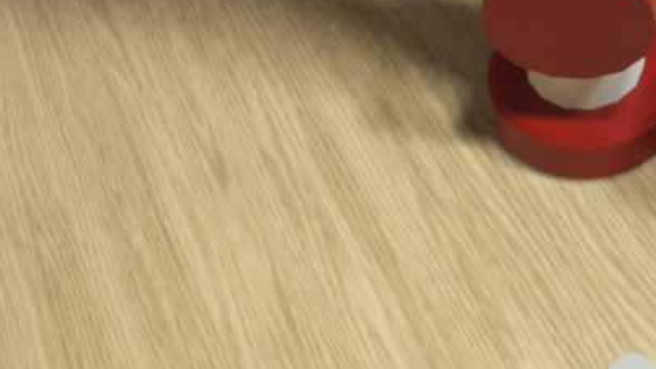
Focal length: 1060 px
### the depth at the surface at (451, 38)?
The distance from the camera to the surface at (451, 38) is 60.4 cm.

### What's the distance to the surface at (519, 139) from the camera position?
Along the camera's viewing axis, the surface at (519, 139) is 52.9 cm out.

### So is the surface at (478, 113) further from the camera than 80 cm, would you say? Reply YES or NO.
NO

### Which one is closer to the lens, the surface at (555, 62) or the surface at (384, 7), in this image?
Of the two, the surface at (555, 62) and the surface at (384, 7), the one nearest the camera is the surface at (555, 62).

### dist the surface at (26, 304) to the surface at (451, 38)?
From the surface at (26, 304) to the surface at (451, 38) it is 27.8 cm.

